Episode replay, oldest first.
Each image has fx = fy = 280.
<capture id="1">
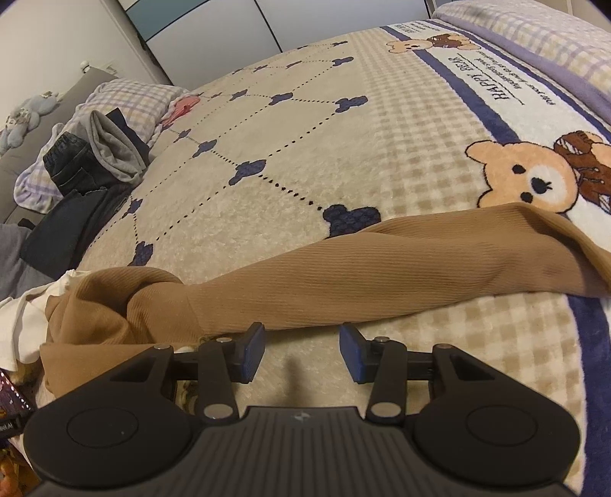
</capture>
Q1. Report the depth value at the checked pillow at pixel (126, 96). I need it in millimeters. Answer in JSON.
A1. {"value_mm": 766}

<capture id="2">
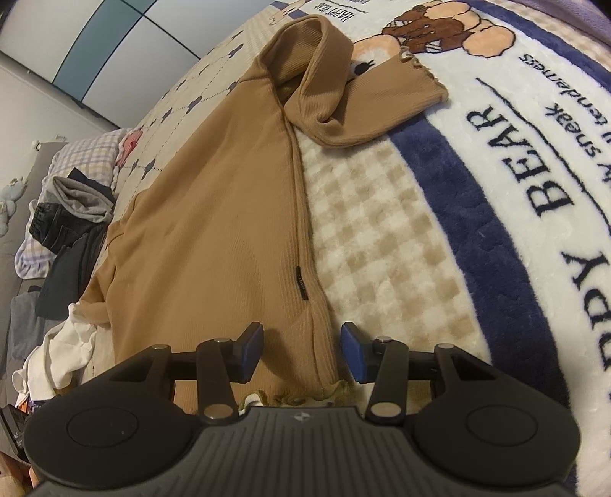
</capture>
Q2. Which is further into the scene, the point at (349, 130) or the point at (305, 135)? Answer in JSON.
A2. {"value": "point at (305, 135)"}

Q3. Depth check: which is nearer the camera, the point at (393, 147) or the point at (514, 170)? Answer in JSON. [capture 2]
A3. {"value": "point at (514, 170)"}

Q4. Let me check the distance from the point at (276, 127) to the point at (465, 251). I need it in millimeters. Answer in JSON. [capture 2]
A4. {"value_mm": 212}

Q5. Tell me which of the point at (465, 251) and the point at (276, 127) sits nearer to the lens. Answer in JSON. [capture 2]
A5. {"value": "point at (465, 251)"}

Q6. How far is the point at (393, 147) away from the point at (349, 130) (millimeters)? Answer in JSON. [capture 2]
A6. {"value_mm": 40}

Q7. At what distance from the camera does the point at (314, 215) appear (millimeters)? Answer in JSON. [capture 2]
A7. {"value_mm": 209}

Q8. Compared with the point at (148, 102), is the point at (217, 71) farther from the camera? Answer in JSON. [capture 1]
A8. {"value": true}

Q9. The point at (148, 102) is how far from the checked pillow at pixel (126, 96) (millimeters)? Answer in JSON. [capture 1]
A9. {"value_mm": 101}

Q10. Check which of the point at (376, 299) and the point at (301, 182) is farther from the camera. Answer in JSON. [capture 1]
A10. {"value": "point at (301, 182)"}

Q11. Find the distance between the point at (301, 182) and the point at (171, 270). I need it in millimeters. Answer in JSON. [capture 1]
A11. {"value_mm": 191}

